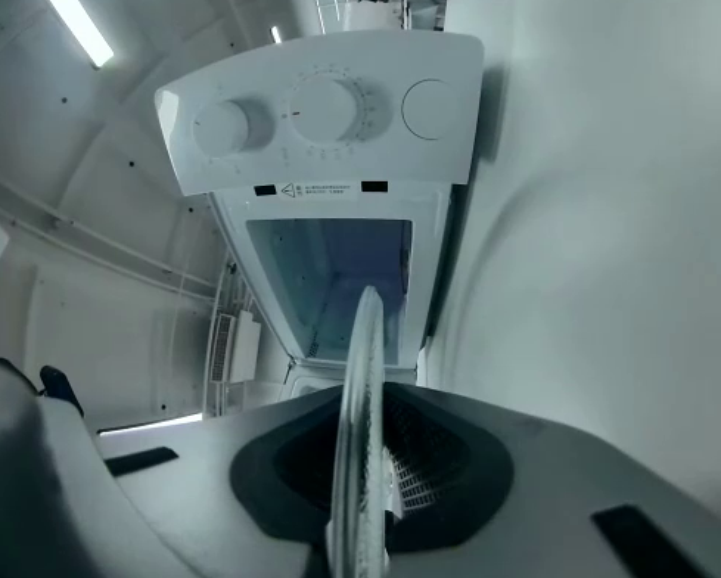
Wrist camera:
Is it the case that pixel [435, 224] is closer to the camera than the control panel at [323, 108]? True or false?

false

